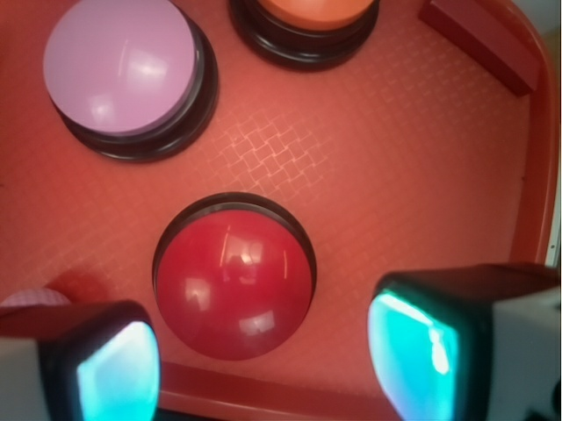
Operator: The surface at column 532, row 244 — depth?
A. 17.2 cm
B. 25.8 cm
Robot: A
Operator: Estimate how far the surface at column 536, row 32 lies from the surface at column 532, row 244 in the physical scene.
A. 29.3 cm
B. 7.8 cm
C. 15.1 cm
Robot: C
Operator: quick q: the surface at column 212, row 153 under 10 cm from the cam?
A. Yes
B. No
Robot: B
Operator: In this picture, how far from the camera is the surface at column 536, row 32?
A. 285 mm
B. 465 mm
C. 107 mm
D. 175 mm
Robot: D
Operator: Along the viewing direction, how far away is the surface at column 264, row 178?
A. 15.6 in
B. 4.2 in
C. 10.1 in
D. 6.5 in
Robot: D
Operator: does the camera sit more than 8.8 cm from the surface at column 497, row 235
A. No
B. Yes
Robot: B
